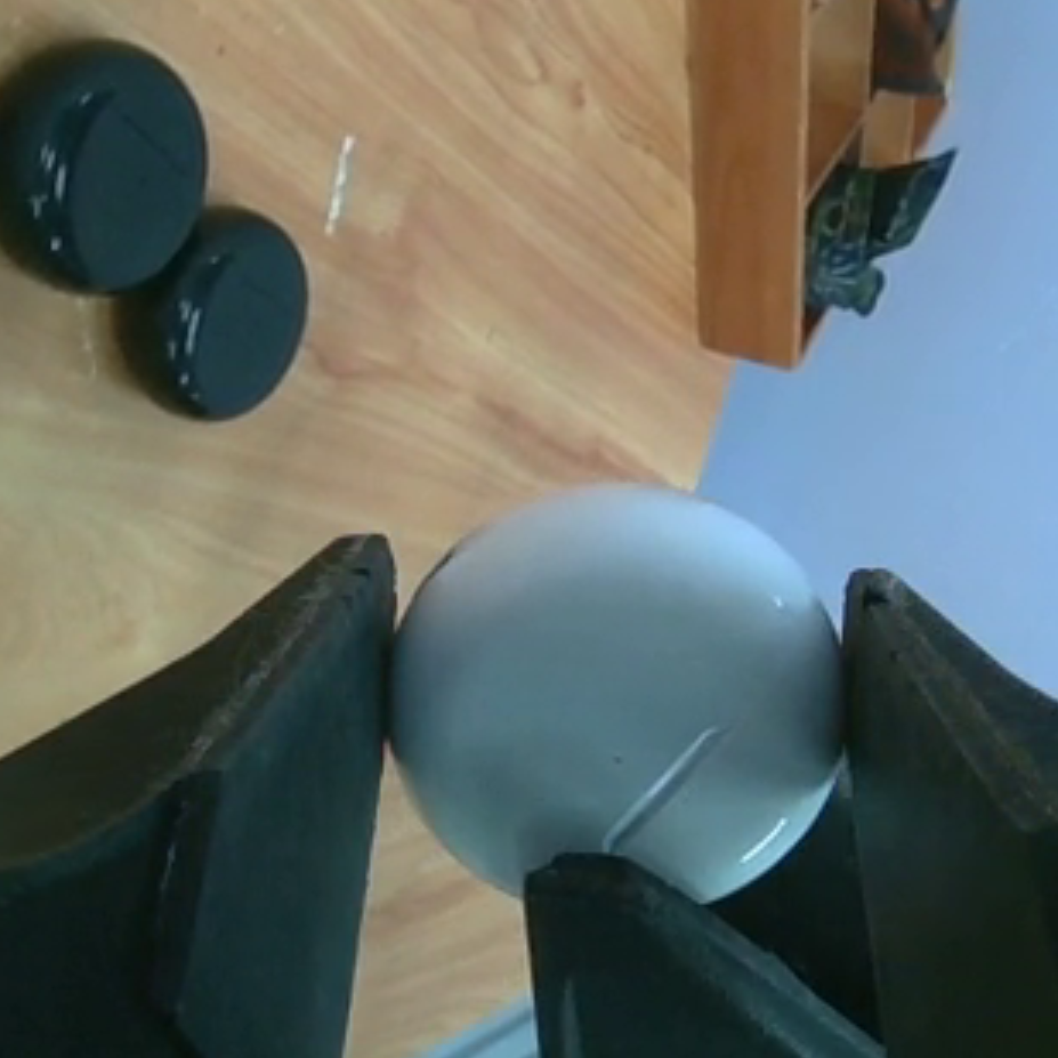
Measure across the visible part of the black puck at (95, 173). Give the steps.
Actual size ≈ 4.5 cm
Endpoints: (85, 288), (108, 43)
Apparent size = √((108 - 85)² + (288 - 43)²) = 246 px
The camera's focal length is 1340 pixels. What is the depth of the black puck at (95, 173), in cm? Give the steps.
Depth = focal length × actual size / apparent size = 1340 × 4.5 / 246 = 24.5 cm
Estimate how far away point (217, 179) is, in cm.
30.6
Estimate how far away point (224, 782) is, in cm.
8.8
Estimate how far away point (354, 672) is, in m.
0.128
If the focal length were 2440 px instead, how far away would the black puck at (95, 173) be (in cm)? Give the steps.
Depth = focal length × actual size / apparent size = 2440 × 4.5 / 246 = 44.6 cm
